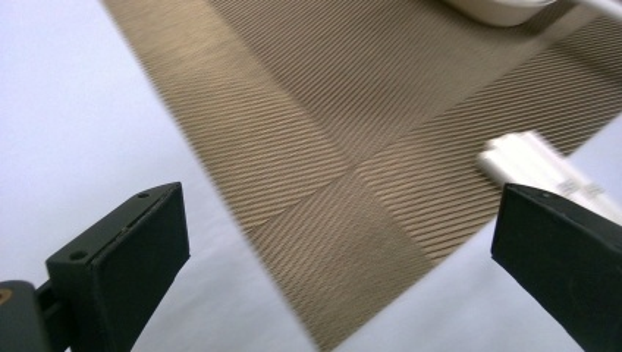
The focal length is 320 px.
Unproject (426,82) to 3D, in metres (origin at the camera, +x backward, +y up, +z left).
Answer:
(-0.165, 0.048, -0.060)

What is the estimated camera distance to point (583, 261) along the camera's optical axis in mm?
58

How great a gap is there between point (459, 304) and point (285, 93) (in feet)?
0.38

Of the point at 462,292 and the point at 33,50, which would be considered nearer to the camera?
the point at 462,292

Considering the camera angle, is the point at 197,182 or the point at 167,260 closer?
the point at 167,260

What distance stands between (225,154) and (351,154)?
5.5cm

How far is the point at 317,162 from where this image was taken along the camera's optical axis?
138 mm

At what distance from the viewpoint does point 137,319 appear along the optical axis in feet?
0.22

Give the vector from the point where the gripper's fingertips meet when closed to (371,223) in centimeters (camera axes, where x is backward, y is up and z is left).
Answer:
(-1.2, -1.1, -1.4)

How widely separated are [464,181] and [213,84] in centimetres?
12.6

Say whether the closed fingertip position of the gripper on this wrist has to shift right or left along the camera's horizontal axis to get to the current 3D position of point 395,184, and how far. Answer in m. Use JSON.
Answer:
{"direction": "right", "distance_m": 0.026}

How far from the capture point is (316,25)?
183 millimetres

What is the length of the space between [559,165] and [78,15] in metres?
0.26

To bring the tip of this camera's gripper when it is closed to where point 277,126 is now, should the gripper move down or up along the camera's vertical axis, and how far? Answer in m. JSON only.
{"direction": "up", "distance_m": 0.030}

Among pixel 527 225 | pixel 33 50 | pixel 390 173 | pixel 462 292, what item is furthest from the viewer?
pixel 33 50

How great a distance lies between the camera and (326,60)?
6.65 inches

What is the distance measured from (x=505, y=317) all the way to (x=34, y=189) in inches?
7.32

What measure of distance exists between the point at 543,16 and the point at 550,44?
0.03 metres

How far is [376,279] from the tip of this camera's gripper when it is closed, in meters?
0.03

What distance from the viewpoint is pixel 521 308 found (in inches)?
4.45

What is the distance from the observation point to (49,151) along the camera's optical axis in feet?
0.45

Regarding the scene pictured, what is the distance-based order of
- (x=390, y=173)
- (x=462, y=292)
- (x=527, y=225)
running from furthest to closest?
1. (x=390, y=173)
2. (x=462, y=292)
3. (x=527, y=225)

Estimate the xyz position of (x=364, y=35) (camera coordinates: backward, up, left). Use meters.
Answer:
(-0.180, 0.080, -0.030)

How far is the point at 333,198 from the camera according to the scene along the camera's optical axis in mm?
130

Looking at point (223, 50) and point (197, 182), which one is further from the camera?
point (223, 50)

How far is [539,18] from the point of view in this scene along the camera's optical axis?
197mm

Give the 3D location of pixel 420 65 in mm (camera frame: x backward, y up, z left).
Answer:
(-171, 60, -59)
